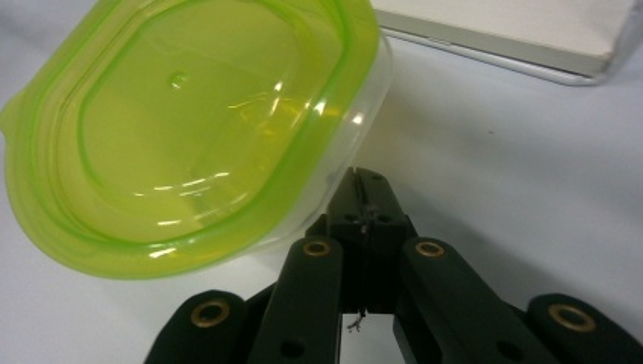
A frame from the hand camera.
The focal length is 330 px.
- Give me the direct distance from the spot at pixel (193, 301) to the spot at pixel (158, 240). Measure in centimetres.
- 7.7 centimetres
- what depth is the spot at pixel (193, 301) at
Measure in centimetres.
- 6.0 centimetres
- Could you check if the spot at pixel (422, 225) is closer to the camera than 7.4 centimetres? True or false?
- false
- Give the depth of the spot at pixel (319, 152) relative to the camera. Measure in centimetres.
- 11.9 centimetres
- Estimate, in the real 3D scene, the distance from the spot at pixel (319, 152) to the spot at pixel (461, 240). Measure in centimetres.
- 5.7 centimetres
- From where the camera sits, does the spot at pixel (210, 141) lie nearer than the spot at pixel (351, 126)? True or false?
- false
